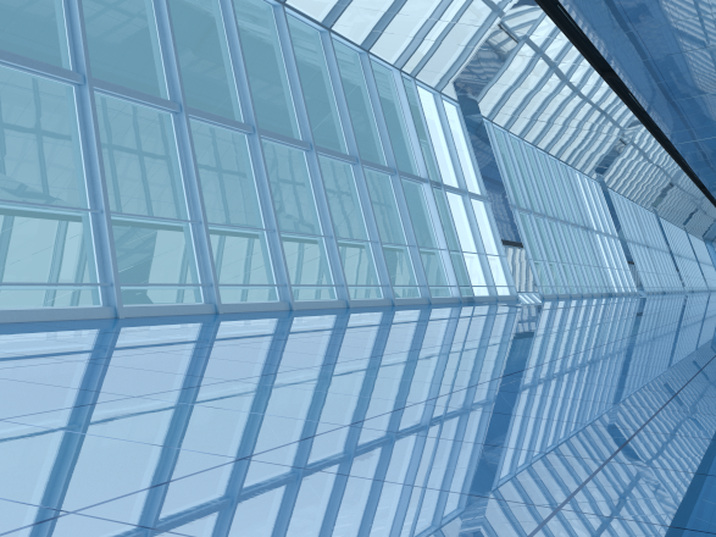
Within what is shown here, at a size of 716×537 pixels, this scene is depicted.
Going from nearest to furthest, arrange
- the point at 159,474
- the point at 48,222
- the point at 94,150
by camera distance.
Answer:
the point at 159,474 < the point at 94,150 < the point at 48,222

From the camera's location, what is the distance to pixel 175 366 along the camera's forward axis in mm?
6400

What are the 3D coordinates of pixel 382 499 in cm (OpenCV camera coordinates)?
(6, 61, 335)

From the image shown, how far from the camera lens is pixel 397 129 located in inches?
1547

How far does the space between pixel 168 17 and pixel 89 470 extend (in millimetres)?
9683

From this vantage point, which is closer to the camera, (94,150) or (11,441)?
(11,441)

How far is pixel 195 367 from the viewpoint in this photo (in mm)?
6418

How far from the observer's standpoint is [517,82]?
19.5 m

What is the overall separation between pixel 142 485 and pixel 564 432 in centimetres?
227

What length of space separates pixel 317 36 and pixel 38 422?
3616 centimetres

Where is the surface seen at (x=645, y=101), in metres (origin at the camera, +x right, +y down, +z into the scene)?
(5.11, -2.88, 18.97)

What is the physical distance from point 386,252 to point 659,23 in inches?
899

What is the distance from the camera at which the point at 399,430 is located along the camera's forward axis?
15.4 ft

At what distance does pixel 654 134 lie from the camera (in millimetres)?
23844

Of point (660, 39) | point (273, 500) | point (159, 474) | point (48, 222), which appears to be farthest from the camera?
point (48, 222)

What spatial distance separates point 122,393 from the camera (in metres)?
5.11

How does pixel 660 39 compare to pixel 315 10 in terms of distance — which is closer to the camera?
pixel 660 39

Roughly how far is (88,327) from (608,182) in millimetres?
39420

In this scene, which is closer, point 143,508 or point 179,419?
point 143,508

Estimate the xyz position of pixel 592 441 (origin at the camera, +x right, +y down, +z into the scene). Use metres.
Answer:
(0.93, 0.64, 4.81)

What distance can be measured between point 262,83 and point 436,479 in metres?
34.9

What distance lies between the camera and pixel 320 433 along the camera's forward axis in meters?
4.43

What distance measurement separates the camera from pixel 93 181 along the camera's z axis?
33.8 feet
